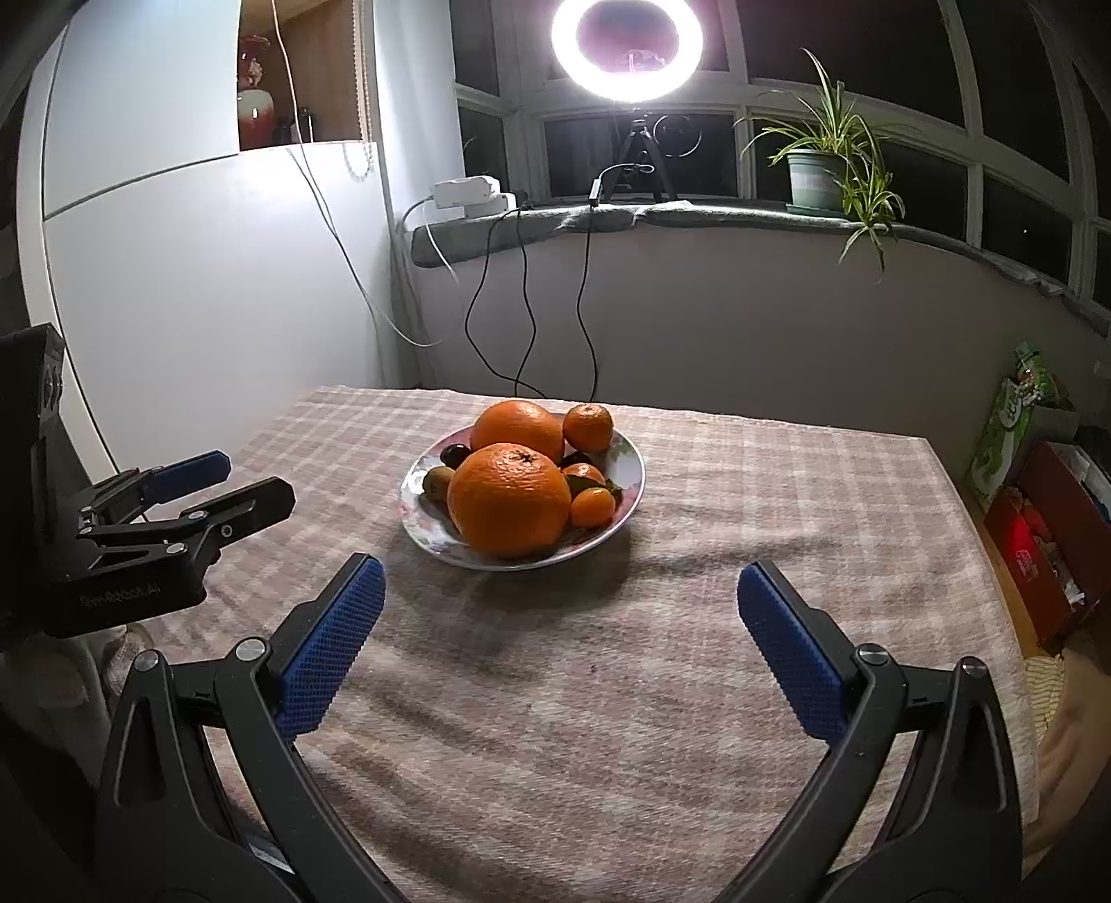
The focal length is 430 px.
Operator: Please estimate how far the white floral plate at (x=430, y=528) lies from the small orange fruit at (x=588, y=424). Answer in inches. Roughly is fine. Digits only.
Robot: 5
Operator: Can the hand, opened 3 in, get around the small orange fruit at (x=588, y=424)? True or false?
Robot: true
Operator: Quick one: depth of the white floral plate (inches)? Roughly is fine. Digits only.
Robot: 11
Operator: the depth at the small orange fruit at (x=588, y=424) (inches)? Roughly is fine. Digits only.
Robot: 13
